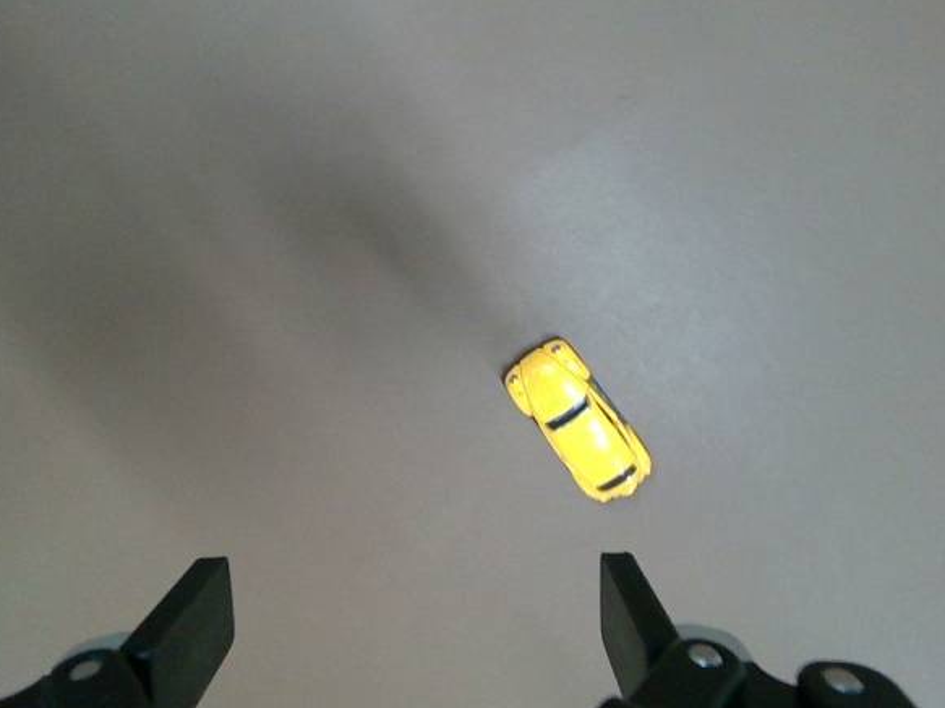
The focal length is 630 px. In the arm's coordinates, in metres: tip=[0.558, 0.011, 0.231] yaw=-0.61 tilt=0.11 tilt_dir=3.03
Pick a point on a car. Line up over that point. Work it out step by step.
Car: pixel (550, 384)
Going straight down, the gripper lands at: (474, 368)
Error right in the picture ≈ 0.044 m
Error up in the picture ≈ -0.001 m
Picture right, in the arm's axes = (cos(yaw), sin(yaw)) = (cos(-0.61), sin(-0.61)) = (0.820, -0.573)
Picture up, in the arm's axes = (-sin(yaw), cos(yaw)) = (0.573, 0.820)
Move = error right × picture right + error up × picture up = 0.044 × (0.820, -0.573) + (-0.001) × (0.573, 0.820) = (0.036, -0.026) m
New position = tip + move = (0.558, 0.011) + (0.036, -0.026) = (0.594, -0.015) m
Length of the move = √(0.036² + (-0.026)²) = 0.044 m
Lined up before the move (within 0.02 m)? 0.044 ≥ 0.02, so no
